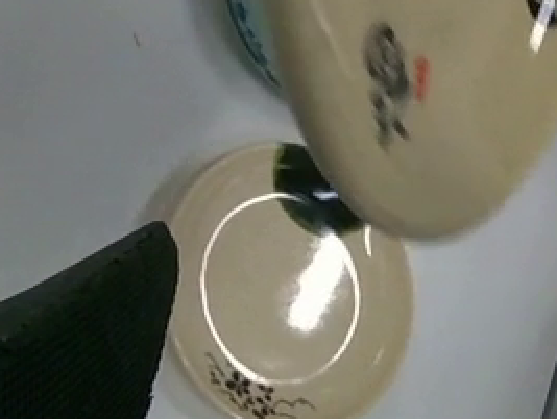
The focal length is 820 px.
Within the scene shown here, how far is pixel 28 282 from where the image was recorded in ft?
1.238

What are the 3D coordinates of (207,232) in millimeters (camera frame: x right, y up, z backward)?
(-34, -11, -421)

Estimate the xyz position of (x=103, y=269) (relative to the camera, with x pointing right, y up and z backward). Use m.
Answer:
(-0.024, -0.008, -0.122)

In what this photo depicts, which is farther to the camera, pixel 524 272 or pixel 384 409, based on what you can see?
pixel 524 272

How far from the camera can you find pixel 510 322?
20.69 inches

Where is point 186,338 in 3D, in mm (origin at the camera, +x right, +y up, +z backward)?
(-41, -60, -399)

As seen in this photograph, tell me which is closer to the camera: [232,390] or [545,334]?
[232,390]

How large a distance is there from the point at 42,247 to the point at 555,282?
346mm

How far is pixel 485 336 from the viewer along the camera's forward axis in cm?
51.1

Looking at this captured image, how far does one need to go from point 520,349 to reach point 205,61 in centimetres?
27.2

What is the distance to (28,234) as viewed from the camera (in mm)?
381

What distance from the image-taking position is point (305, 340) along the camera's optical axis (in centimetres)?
43.9

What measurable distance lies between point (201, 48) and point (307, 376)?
0.183 m

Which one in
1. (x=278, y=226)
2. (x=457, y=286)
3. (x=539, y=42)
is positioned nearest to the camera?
(x=539, y=42)

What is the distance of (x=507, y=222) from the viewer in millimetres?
546

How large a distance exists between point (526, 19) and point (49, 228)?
0.277 metres

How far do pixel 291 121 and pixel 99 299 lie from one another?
358 mm

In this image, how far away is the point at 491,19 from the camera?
0.149m

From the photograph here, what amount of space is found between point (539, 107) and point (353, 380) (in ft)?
0.994

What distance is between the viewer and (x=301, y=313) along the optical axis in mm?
442

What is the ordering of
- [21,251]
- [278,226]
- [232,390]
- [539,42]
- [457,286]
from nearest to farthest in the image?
[539,42], [21,251], [232,390], [278,226], [457,286]

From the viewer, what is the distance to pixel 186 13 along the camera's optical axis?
1.475 feet
